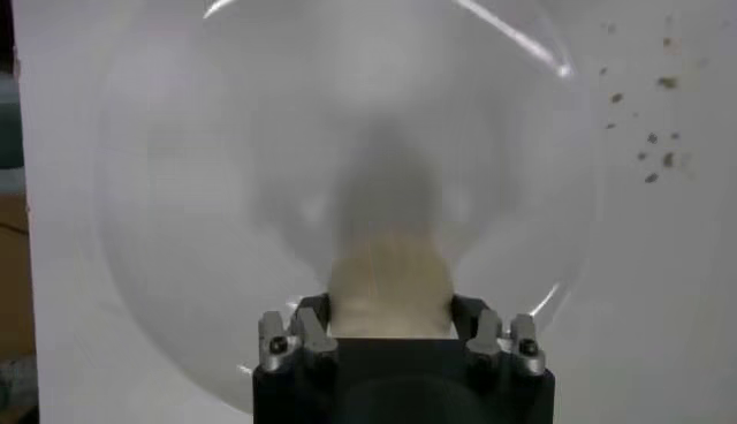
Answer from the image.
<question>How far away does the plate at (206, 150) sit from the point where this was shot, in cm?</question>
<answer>24.5 centimetres.</answer>
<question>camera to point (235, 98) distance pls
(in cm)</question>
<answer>24.5 centimetres.</answer>
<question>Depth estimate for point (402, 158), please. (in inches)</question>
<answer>10.1 inches.</answer>
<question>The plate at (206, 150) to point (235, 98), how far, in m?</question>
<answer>0.038 metres.</answer>
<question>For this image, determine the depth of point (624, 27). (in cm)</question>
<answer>26.6 centimetres.</answer>
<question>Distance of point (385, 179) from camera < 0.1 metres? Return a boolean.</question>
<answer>False</answer>
